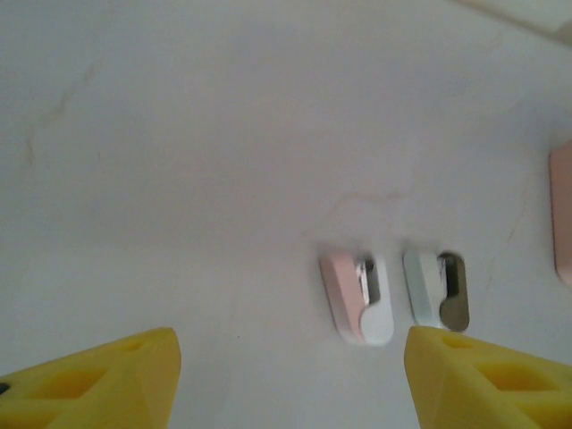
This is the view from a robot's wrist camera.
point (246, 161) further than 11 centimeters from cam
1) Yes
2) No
1
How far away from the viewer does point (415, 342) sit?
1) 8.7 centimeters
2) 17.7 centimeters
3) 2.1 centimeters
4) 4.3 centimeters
1
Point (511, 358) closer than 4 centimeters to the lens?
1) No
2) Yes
1
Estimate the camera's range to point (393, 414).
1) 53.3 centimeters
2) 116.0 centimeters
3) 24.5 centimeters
3
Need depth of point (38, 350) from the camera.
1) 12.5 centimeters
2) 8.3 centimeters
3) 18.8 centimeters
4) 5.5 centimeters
3
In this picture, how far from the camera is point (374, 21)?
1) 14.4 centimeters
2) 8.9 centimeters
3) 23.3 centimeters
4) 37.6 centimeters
4
